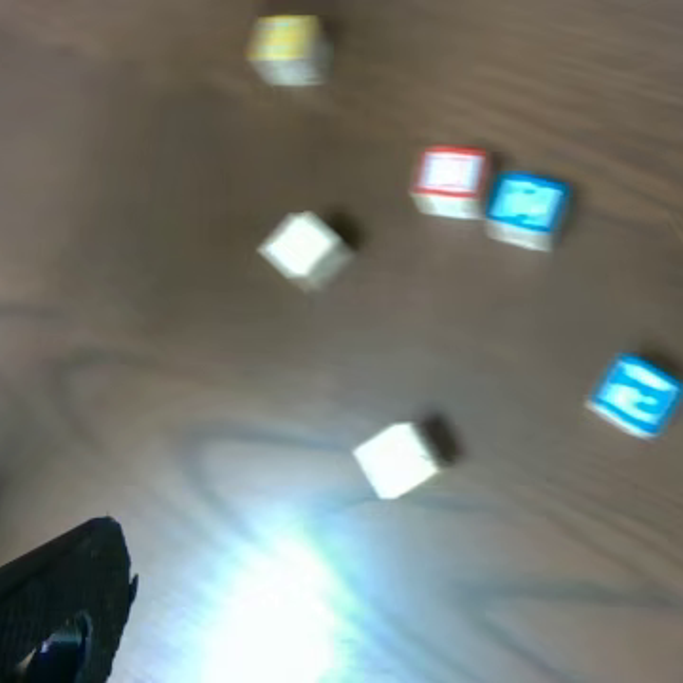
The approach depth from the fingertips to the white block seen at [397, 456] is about 19.2 cm.
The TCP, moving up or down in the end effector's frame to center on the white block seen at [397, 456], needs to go 11.6 cm down.
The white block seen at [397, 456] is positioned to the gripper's left.
